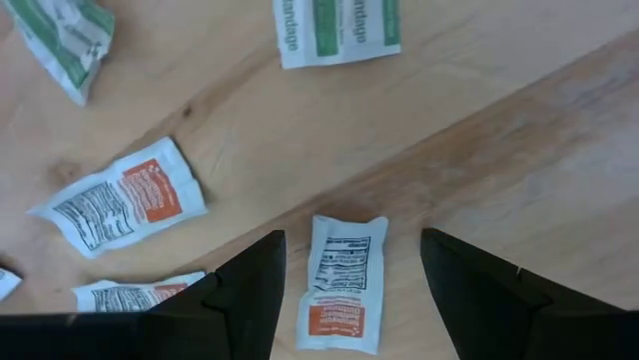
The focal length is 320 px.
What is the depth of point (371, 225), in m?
0.107
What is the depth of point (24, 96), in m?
0.105
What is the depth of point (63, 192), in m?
0.118
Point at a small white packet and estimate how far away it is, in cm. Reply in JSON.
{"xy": [342, 300], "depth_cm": 12.1}
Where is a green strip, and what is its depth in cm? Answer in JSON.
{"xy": [324, 45], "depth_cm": 8.5}
